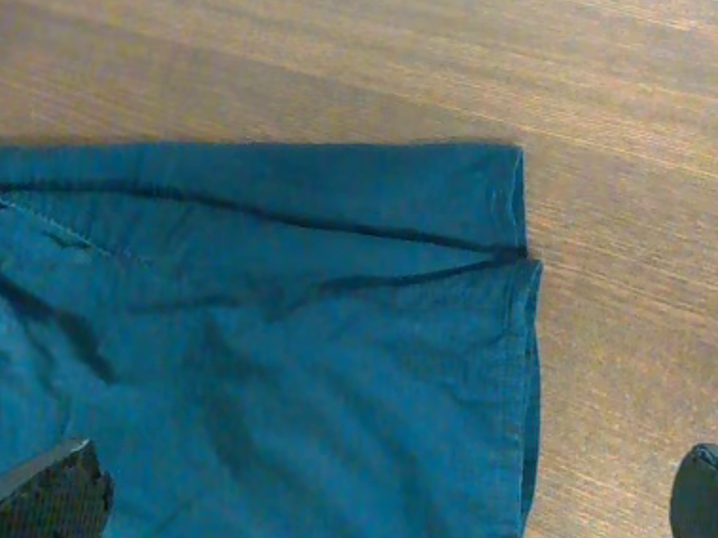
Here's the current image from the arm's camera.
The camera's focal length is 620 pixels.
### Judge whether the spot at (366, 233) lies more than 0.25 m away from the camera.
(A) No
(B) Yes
B

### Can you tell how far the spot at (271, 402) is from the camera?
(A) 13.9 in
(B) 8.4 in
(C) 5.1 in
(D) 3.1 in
A

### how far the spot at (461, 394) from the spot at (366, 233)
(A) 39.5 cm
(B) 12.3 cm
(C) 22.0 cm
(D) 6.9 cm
B

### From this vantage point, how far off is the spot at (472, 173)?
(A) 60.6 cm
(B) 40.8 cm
B

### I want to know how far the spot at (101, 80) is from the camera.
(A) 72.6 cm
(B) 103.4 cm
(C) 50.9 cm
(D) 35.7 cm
C

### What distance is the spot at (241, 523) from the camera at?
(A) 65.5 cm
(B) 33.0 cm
B

